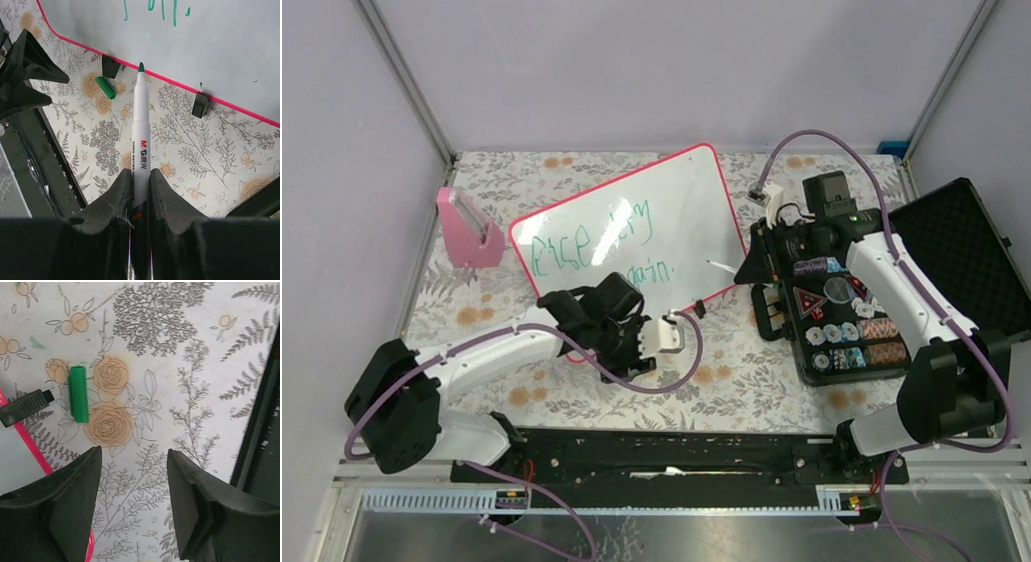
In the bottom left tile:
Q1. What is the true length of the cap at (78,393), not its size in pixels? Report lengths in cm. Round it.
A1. Looks like 4 cm.

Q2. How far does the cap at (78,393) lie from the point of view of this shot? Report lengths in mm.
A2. The camera is 185 mm from the cap at (78,393).

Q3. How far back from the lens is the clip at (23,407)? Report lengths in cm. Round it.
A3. Looks like 16 cm.

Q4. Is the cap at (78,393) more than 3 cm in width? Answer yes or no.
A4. no

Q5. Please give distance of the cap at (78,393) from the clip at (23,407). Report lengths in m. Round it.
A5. About 0.04 m apart.

